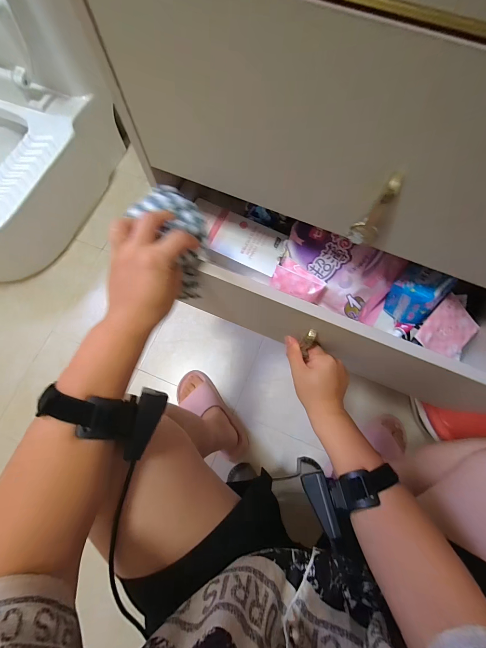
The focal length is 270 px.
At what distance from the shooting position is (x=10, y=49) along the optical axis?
26.02 inches

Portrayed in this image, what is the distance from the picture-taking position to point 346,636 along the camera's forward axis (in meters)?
0.269

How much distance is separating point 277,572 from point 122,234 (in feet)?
1.286

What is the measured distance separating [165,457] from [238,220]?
0.373m

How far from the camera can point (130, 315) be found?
26.4 cm

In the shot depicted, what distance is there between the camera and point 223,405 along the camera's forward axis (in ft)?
2.452

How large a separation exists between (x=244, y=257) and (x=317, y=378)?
221mm

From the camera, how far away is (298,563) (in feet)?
1.009

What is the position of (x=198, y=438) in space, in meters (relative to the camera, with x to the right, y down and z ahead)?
(-0.084, 0.216, 0.510)

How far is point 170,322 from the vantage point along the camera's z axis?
2.592 feet

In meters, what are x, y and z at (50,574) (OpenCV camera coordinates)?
(-0.146, 0.190, 0.205)

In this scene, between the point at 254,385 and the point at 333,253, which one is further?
the point at 254,385

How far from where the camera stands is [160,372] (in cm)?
76.6

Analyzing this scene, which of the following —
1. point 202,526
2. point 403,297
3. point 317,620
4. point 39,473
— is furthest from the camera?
point 403,297

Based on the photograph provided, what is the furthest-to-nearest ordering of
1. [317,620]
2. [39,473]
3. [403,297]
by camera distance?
[403,297] → [317,620] → [39,473]

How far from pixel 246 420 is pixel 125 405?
536 millimetres

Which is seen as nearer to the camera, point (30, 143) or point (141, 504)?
point (141, 504)

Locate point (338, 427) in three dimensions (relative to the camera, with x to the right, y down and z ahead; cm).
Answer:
(12.3, 13.3, 34.8)

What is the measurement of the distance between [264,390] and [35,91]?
3.411 ft

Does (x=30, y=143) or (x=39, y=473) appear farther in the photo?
(x=30, y=143)

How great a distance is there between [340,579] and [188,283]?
38.8 centimetres

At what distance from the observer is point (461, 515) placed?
414 millimetres

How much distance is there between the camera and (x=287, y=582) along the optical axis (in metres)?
0.292
